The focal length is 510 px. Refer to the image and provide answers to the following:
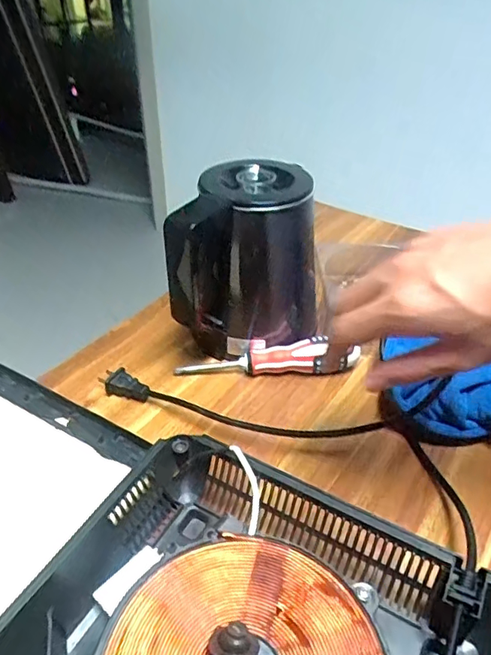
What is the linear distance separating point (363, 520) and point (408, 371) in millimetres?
108

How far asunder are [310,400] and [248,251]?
16.4cm

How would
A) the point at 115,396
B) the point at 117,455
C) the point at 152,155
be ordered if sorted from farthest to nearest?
the point at 152,155 > the point at 115,396 > the point at 117,455

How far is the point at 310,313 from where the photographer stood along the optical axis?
59.0 centimetres

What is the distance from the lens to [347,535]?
346 mm

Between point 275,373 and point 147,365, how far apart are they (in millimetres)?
136

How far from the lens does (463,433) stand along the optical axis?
453 millimetres

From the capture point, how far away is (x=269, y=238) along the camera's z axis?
20.46 inches

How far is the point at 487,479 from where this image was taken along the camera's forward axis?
427mm

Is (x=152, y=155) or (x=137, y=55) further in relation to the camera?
(x=152, y=155)

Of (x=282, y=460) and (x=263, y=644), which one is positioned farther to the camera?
(x=282, y=460)

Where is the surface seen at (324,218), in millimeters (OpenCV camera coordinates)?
(121, -166, 781)

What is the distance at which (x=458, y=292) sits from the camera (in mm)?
272

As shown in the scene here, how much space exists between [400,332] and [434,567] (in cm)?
15.6

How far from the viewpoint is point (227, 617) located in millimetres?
292

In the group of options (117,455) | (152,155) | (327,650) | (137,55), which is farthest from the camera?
(152,155)

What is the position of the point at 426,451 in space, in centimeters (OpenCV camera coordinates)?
(16.0, 10.9, 44.9)

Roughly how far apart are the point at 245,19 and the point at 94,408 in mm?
754

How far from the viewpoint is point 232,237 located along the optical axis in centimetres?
50.9

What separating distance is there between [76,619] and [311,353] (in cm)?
30.0

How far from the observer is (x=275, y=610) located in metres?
0.30

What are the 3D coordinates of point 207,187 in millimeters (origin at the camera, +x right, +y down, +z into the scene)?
(-39, -143, 521)

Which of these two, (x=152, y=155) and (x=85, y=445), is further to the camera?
(x=152, y=155)
